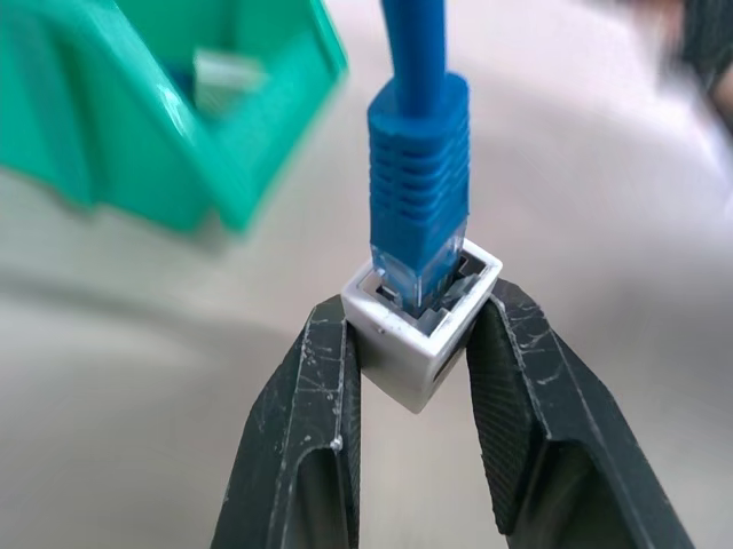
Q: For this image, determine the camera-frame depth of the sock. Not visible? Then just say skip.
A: skip
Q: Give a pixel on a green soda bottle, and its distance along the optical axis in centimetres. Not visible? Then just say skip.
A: skip
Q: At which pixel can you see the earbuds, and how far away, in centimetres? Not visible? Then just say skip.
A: skip
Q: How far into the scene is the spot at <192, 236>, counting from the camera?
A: 16.6cm from the camera.
